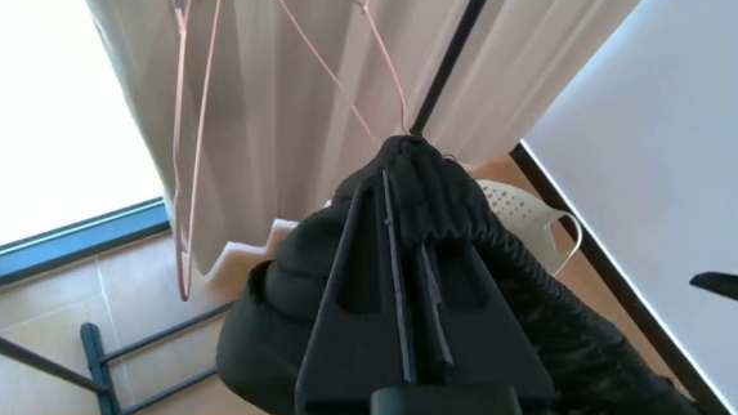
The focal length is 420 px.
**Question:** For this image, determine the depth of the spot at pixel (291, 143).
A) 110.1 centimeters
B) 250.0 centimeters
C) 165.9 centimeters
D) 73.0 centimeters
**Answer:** A

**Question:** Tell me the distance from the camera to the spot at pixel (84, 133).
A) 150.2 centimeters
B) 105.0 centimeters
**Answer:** B

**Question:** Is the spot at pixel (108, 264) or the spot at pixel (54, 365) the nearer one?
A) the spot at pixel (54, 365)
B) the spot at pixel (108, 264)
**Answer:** A

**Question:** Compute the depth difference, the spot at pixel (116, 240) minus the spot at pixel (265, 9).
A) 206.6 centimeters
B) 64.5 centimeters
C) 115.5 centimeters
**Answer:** B

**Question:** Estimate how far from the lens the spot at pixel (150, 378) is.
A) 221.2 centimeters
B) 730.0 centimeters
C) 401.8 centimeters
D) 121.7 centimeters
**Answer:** D

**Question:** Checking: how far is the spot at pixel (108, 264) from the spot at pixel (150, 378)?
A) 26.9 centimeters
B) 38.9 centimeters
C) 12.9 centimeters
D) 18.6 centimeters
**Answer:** B

